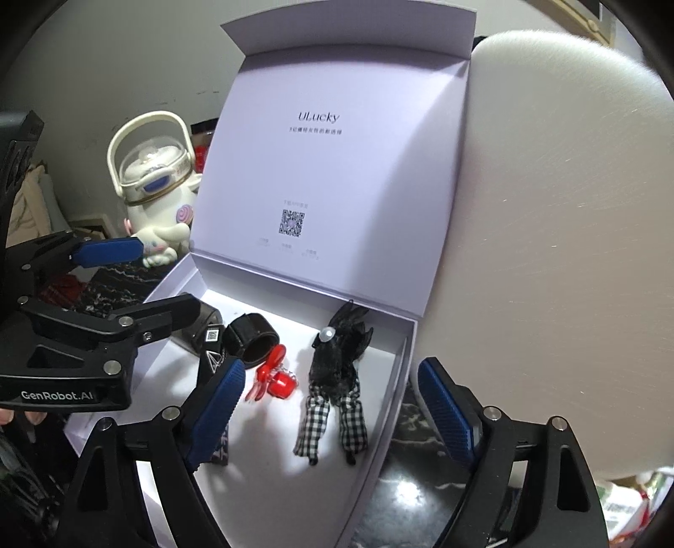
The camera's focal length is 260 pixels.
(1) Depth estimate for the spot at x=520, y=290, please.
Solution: Roughly 99 mm.
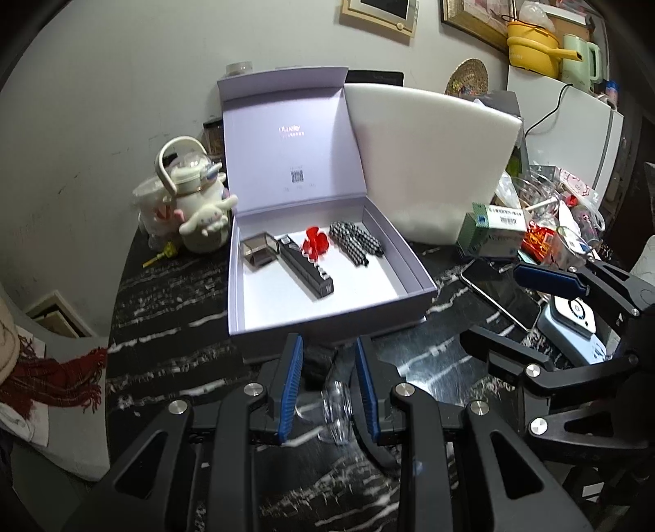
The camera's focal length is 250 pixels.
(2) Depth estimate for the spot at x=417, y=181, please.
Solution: Roughly 349 mm.
